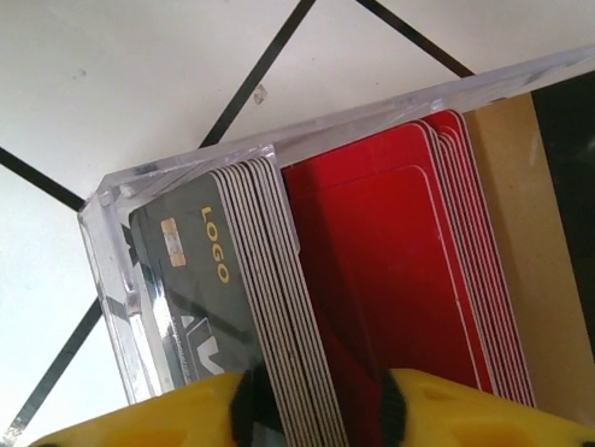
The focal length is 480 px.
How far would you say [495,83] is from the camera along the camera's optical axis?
0.152 meters

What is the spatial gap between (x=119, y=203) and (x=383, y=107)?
0.084 metres

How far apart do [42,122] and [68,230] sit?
0.031 meters

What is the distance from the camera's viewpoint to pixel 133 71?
13.8cm

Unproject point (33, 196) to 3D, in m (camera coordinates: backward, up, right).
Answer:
(-0.134, 0.007, -0.074)

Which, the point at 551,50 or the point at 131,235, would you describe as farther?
the point at 551,50

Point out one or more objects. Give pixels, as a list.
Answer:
- clear tray (115,228)
- credit cards (283,288)

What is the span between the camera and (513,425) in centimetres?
6.8

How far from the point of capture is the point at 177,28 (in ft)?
0.459

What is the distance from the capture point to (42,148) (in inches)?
5.30

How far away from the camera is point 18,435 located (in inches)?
5.23

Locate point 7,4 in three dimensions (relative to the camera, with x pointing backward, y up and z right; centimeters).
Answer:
(-13.4, 6.2, -8.1)

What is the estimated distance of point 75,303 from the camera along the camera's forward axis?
0.135m

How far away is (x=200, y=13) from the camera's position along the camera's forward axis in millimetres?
141

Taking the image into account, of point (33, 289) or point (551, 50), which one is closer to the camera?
point (33, 289)

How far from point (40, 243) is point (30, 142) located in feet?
0.094
